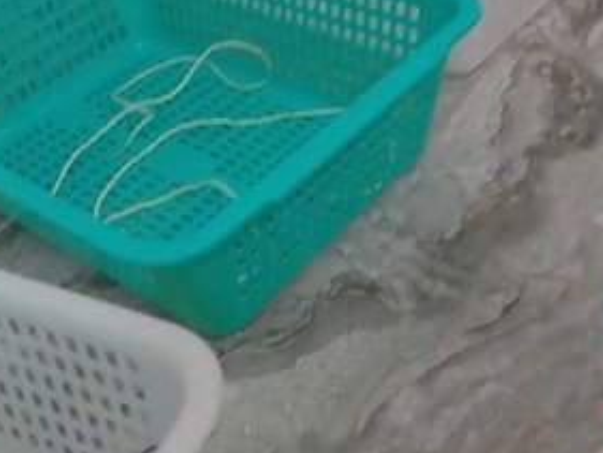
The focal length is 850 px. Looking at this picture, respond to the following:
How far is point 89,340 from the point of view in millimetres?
351

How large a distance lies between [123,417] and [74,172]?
269mm

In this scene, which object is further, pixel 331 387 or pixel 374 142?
pixel 374 142

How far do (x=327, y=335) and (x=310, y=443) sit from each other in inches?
2.61

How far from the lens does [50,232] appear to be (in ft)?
1.634

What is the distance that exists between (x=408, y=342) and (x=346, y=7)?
0.232m

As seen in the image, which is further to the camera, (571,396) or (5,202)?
(5,202)

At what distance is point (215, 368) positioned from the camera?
12.54 inches

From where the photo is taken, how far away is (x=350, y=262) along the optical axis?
49.1 cm

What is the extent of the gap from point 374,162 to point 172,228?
136 mm

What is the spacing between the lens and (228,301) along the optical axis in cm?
43.6

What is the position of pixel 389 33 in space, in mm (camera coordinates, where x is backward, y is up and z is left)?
(-535, 121, -56)

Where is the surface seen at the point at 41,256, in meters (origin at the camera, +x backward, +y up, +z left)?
(-0.544, -0.019, 0.157)

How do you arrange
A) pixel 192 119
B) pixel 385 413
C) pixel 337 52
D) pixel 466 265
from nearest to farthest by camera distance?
1. pixel 385 413
2. pixel 466 265
3. pixel 337 52
4. pixel 192 119

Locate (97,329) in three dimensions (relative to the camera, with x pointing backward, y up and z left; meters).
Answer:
(-0.345, -0.041, 0.079)

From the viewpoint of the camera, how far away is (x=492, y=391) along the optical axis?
0.407 m

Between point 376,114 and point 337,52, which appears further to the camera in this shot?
point 337,52

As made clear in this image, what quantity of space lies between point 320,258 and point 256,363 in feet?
0.263

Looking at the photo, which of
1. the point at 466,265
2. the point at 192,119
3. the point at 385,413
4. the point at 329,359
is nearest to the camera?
the point at 385,413

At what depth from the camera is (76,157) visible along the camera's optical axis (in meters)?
0.608

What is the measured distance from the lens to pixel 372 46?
21.69 inches

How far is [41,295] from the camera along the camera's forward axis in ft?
1.183
